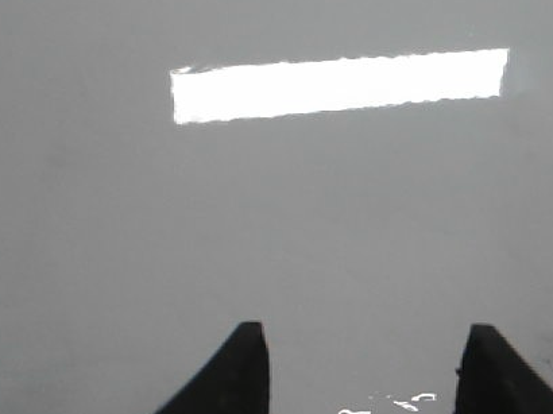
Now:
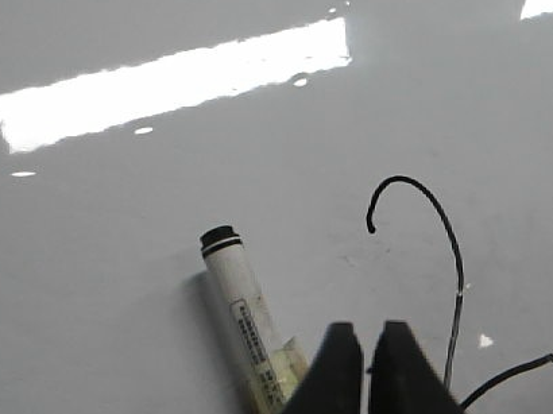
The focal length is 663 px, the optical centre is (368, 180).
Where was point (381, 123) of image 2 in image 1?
out of view
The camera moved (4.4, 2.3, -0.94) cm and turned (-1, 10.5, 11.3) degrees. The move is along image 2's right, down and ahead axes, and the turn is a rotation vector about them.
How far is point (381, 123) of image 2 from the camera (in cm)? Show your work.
Same point in image 1: out of view, so can't triangulate
Depth by eye ≈ 31.3 cm
